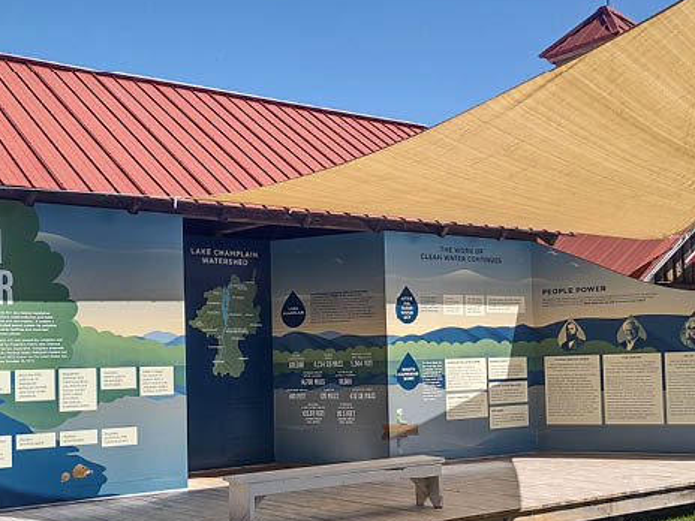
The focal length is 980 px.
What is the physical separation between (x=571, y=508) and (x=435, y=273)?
355 centimetres

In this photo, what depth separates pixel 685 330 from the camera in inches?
426

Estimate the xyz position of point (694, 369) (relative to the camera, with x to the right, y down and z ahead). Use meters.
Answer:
(3.73, 1.18, 10.79)

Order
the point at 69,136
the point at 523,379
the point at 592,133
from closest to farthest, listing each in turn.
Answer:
the point at 592,133, the point at 69,136, the point at 523,379

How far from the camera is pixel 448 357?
1081 centimetres

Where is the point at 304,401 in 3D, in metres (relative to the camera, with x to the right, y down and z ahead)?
(-0.47, 1.56, 10.76)

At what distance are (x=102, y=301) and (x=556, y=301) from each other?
5596mm

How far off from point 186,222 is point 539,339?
445cm

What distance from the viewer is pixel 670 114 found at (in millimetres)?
6611

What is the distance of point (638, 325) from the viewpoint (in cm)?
1106

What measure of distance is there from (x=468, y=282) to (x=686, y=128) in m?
4.64

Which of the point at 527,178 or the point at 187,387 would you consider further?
the point at 187,387

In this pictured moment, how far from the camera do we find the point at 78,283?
822 centimetres

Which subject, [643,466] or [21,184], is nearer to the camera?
[21,184]

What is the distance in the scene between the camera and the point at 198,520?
23.2 feet

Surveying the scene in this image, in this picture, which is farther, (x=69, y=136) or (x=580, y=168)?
(x=69, y=136)

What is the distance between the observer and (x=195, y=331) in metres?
10.3

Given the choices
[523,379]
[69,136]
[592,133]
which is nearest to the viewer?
[592,133]

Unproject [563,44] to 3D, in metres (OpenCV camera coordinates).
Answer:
(4.30, -4.31, 20.22)

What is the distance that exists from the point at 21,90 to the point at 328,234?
3528mm

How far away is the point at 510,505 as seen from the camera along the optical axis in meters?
7.62

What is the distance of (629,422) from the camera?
11141 millimetres

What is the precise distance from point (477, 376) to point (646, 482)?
267 centimetres
